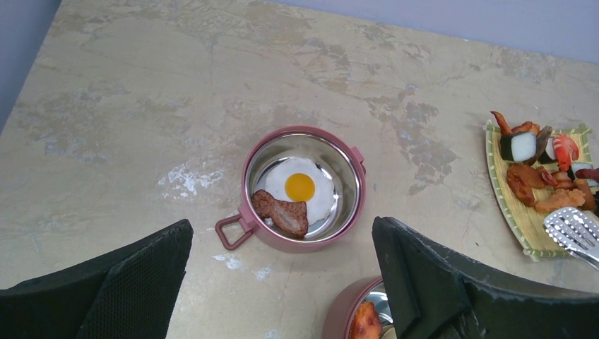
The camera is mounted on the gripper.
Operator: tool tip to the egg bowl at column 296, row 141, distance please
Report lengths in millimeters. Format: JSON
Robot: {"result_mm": 247}
